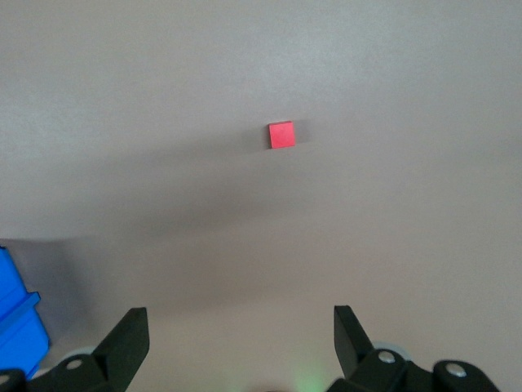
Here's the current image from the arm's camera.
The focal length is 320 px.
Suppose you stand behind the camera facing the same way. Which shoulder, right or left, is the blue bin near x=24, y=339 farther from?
right
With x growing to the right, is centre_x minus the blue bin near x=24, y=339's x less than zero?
no
